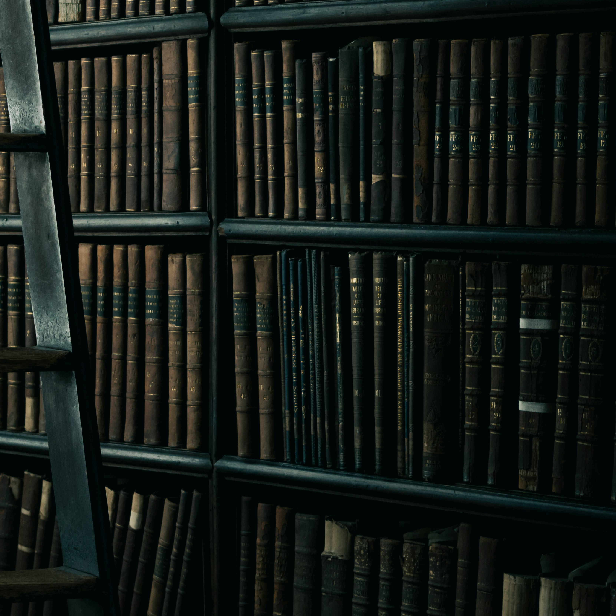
What's the actual width across the book spine at (x=534, y=376), in m?
0.04
Find the depth of the leather-bound book at (x=591, y=378). Use m.
2.00
The length of the leather-bound book at (x=591, y=378) is what, in m?
0.31
